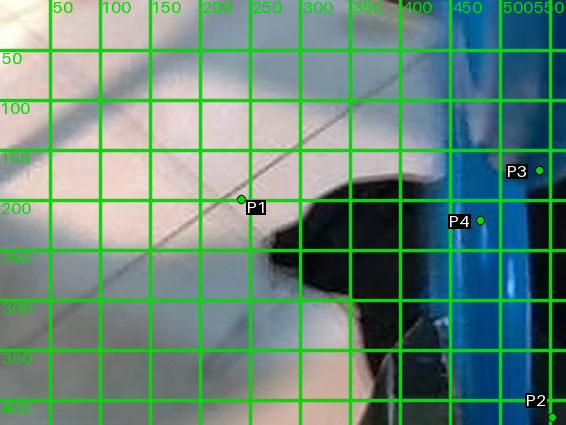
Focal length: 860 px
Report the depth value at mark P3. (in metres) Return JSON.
{"result_m": 0.062}
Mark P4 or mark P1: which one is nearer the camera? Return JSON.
{"result": "mark P4"}
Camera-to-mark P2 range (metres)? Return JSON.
{"result_m": 0.078}
